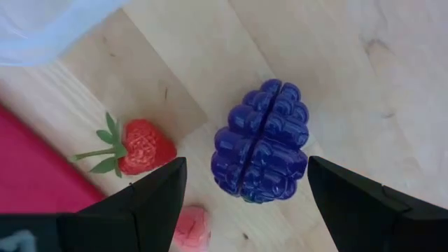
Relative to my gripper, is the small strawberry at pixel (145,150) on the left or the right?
left
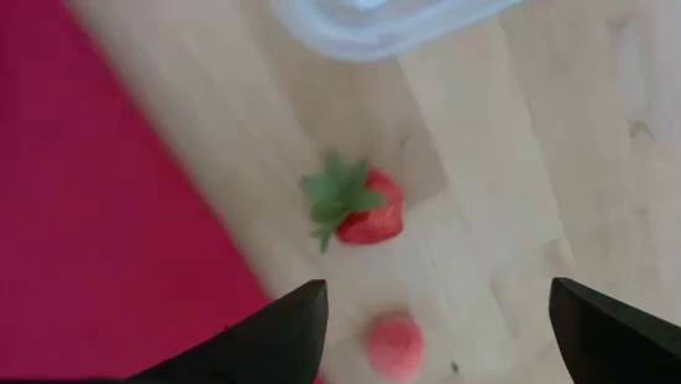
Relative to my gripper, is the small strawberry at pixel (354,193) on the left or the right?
left
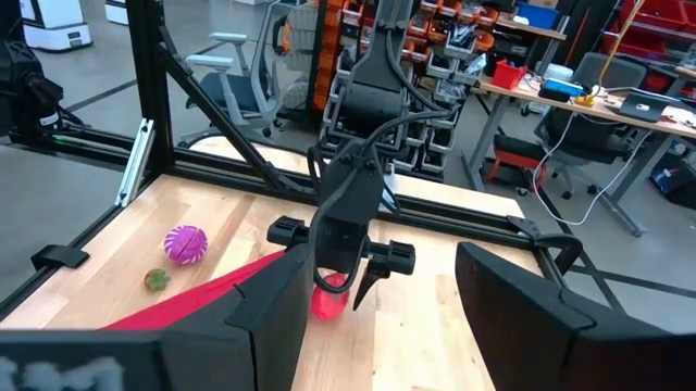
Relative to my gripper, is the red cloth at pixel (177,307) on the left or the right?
left
